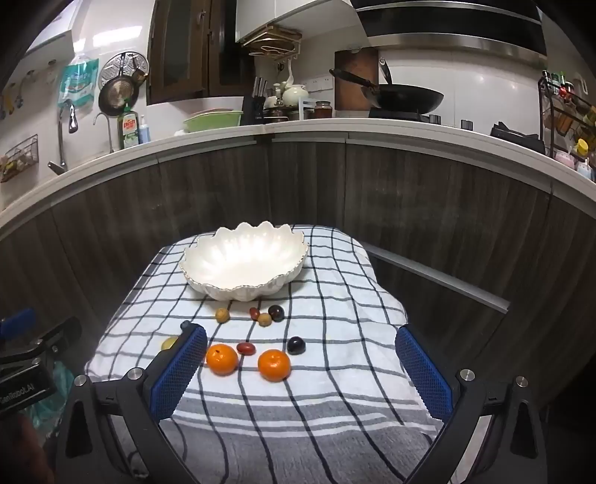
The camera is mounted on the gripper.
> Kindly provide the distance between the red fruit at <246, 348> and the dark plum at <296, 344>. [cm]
approx. 7.6 cm
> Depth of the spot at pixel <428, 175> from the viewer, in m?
approx. 0.484 m
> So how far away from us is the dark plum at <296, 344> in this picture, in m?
approx. 0.317 m
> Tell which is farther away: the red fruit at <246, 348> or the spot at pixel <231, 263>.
the spot at pixel <231, 263>
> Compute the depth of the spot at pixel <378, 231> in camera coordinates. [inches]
approx. 26.2 in
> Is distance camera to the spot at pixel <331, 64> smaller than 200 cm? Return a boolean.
true
